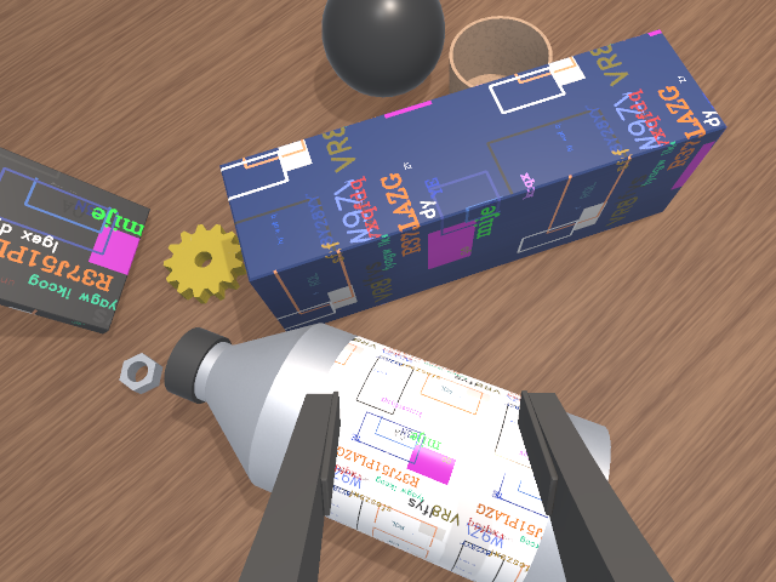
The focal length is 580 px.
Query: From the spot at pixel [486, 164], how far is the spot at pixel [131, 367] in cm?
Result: ~19 cm.
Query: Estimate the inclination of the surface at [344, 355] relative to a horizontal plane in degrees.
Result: ~36 degrees.
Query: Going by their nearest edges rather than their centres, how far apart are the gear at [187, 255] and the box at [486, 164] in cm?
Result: ~1 cm.
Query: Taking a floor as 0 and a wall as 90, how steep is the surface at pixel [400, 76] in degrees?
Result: ~89 degrees.
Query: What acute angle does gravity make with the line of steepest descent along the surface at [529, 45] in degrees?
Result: ~2 degrees.
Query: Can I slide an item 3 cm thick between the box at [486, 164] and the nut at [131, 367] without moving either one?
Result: Yes.
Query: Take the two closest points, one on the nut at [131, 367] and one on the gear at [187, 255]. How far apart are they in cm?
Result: ~3 cm.
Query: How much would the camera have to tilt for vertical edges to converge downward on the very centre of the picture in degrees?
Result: ~22 degrees.
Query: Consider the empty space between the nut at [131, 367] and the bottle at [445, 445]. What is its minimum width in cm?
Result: ~3 cm.
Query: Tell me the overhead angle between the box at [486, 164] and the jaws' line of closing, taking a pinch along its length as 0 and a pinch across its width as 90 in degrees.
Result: ~18 degrees.
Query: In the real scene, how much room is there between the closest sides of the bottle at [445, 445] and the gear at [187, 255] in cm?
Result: ~3 cm.
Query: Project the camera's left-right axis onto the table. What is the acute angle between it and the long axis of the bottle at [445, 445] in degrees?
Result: ~22 degrees.
